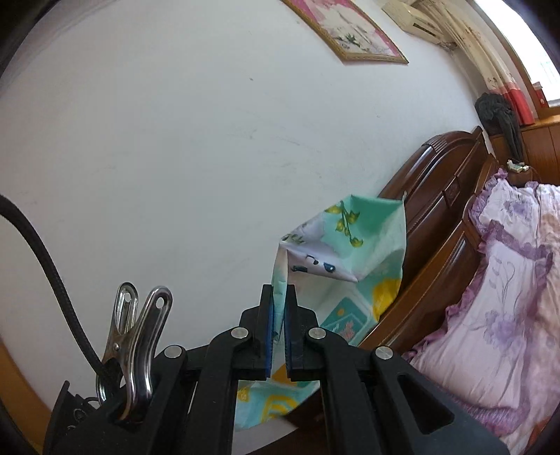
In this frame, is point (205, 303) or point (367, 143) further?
point (367, 143)

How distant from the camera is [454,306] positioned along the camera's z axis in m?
0.471

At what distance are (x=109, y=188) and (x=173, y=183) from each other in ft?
0.565

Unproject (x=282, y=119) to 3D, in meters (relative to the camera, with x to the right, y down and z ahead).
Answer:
(0.007, -0.308, 0.521)

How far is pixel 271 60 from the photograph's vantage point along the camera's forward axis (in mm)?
511

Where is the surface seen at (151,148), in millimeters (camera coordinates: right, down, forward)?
(-306, -205, 419)

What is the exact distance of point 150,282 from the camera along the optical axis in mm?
421

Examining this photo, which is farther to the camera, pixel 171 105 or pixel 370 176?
pixel 370 176

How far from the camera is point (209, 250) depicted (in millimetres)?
467

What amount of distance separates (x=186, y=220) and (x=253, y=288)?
22.1cm

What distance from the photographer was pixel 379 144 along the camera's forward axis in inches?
24.74

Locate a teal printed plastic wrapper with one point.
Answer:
[354,252]

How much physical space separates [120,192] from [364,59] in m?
1.007

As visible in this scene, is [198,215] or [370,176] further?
[370,176]

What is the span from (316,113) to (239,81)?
0.802ft

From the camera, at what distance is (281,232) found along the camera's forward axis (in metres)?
0.519

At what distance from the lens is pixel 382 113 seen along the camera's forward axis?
642 millimetres

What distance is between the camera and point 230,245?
48.2cm

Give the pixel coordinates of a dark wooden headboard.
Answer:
(441, 182)
